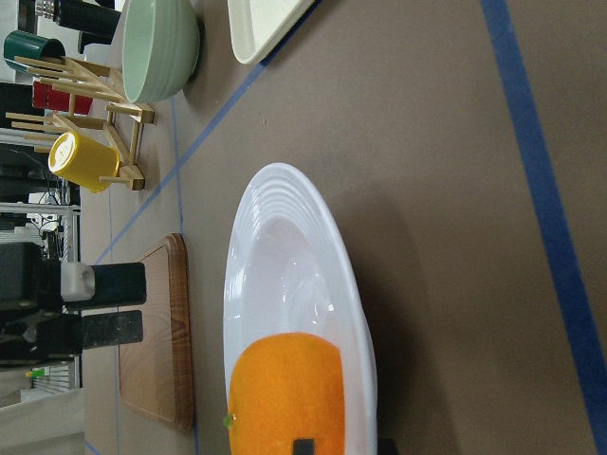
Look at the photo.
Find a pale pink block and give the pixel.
I can't tell, because I don't see any pale pink block.
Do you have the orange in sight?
Yes.
